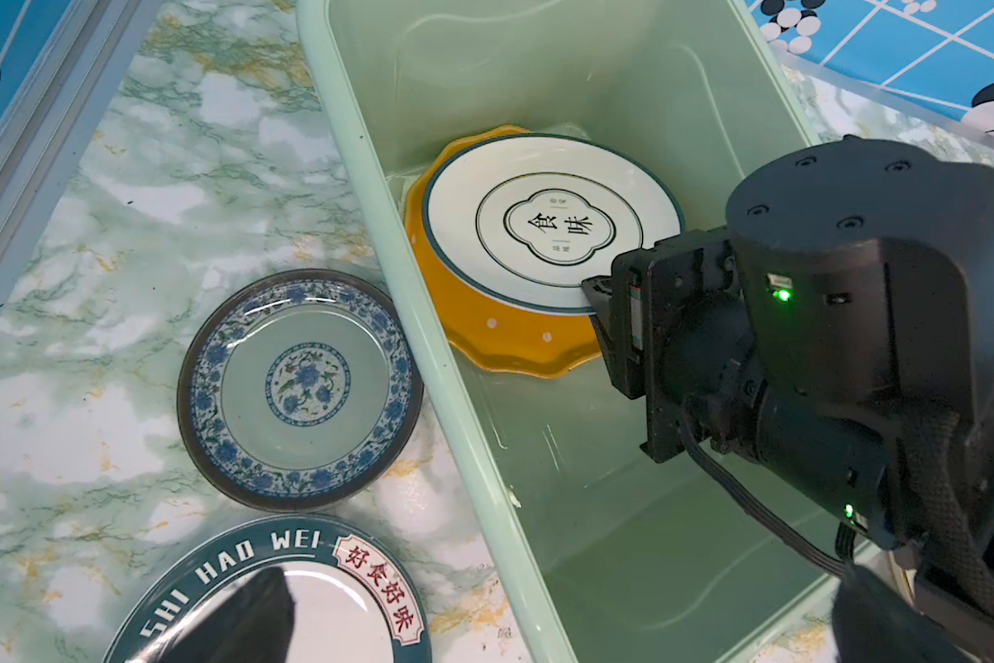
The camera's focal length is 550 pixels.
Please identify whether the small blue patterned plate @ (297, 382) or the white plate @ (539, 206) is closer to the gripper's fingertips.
The white plate
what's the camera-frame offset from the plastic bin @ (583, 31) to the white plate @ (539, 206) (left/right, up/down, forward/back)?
Left by 3.1 cm, down by 12.3 cm and back by 4.2 cm
